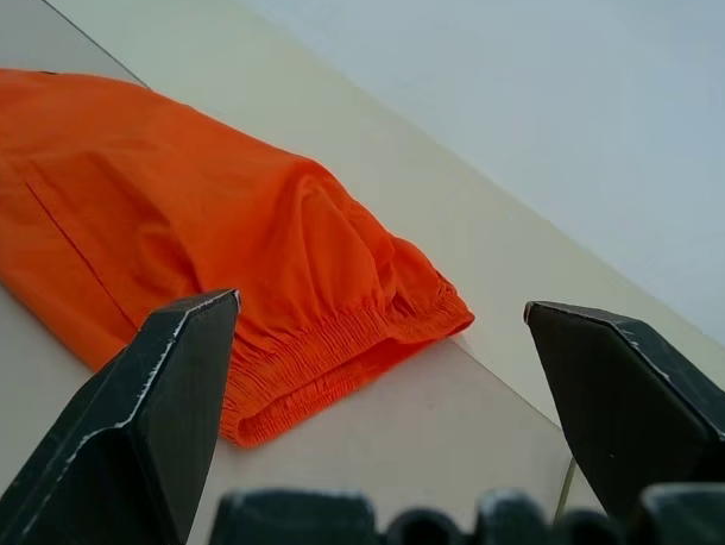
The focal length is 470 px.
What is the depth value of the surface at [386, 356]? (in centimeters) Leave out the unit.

30.2

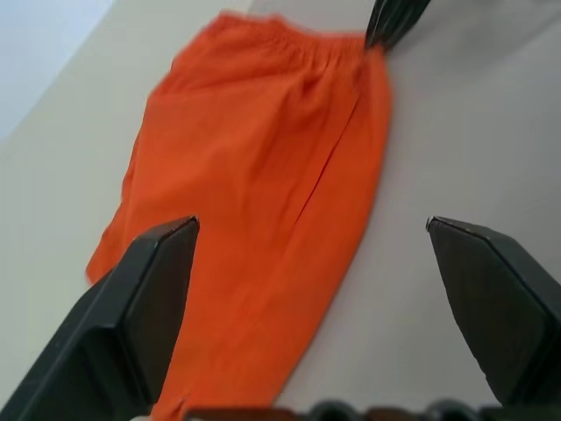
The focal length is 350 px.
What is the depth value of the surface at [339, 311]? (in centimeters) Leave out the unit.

23.2

